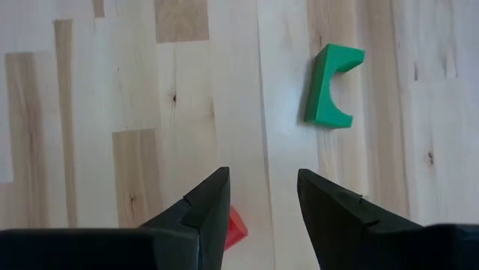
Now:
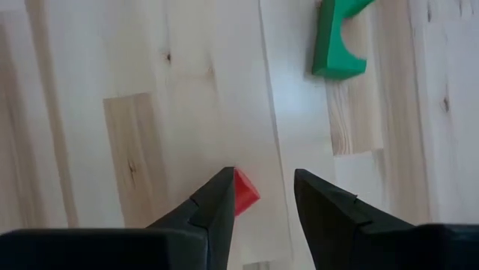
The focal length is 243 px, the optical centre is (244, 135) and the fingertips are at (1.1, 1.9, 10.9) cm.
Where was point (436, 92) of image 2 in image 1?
[421, 145]
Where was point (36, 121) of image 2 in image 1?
[51, 149]
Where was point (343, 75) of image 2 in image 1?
[332, 126]
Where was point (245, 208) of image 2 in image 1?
[231, 245]
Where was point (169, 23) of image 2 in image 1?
[177, 69]
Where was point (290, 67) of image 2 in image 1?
[285, 114]
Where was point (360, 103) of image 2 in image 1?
[348, 151]
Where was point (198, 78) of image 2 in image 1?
[200, 118]
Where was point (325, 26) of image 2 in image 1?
[317, 82]
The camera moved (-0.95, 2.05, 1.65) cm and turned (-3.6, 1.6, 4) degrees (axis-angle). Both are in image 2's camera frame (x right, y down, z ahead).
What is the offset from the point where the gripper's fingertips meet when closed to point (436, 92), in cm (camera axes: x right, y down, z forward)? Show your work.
Match in image 1: (421, 145)
Lens distortion: small
With the camera's turn undone = (421, 145) rotated by (3.6, -1.6, -4) degrees = (411, 118)
Disparity in y = 118 - 92 = 26 px
Pixels from centre = 118 - 135 = -17 px
Depth = (focal length · move down - pixels from centre · move ahead) / disparity = (243 · 2.05 - (-17) · 1.65) / 26 = (498.15 - (-28.05)) / 26 = 526.2 / 26 = 20.2 cm
Right of the camera ≈ 16.2 cm
Down from the camera ≈ -3.6 cm
From the fingertips = (right, down, depth) - fingertips = (16.2, -3.6, 20.2) - (1.1, 1.9, 10.9) = (15.1, -5.5, 9.3) cm
Would the fingertips close on that exact spot? no
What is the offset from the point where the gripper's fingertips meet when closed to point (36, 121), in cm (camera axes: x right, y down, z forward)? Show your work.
Match in image 1: (51, 149)
Lens distortion: small
With the camera's turn undone = (51, 149) rotated by (3.6, -1.6, -4) degrees = (41, 148)
Disparity in y = 148 - 121 = 27 px
Pixels from centre = 148 - 135 = 13 px
Depth = (focal length · move down - pixels from centre · move ahead) / disparity = (243 · 2.05 - 13 · 1.65) / 27 = (498.15 - 21.45) / 27 = 476.7 / 27 = 17.7 cm
Right of the camera ≈ -15.4 cm
Down from the camera ≈ -1.0 cm
From the fingertips = (right, down, depth) - fingertips = (-15.4, -1.0, 17.7) - (1.1, 1.9, 10.9) = (-16.5, -2.9, 6.8) cm
Would the fingertips close on that exact spot? no
